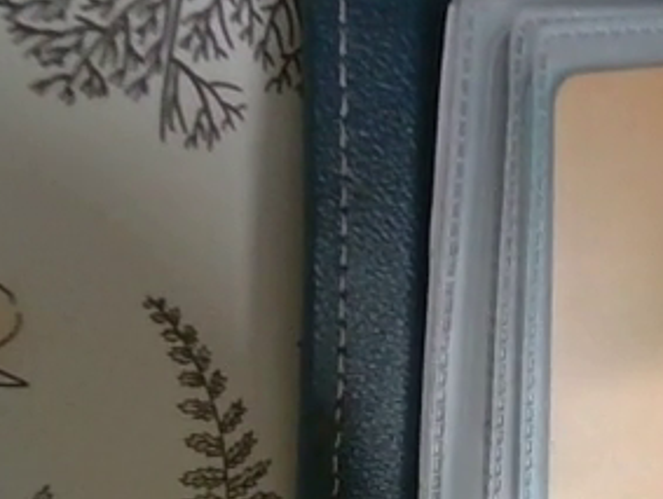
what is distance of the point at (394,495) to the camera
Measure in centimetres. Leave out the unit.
10.3
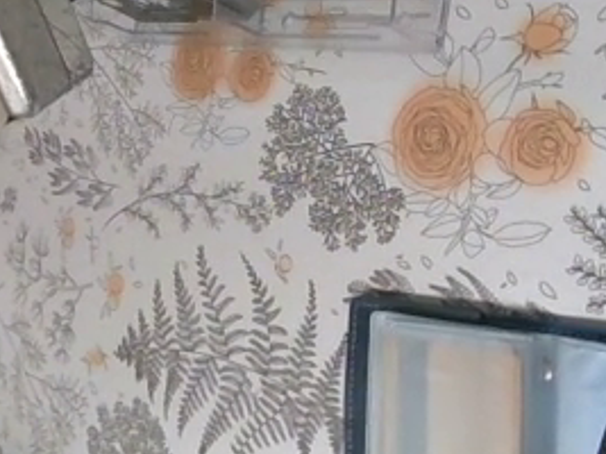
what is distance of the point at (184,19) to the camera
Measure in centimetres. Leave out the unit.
44.1
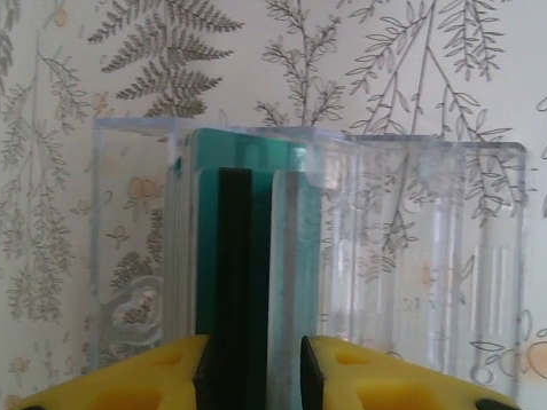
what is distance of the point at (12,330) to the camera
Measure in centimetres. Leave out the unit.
26.5
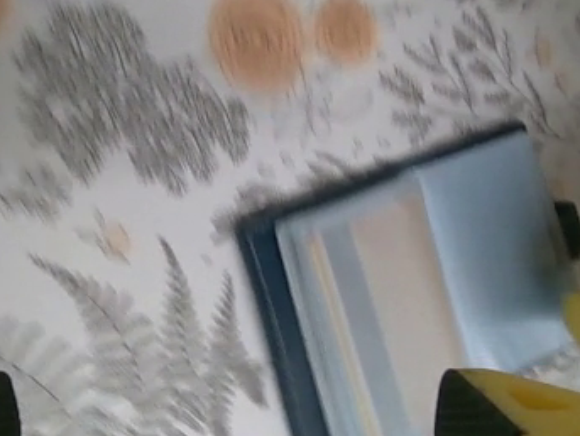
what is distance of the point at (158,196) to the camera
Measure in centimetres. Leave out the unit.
22.1
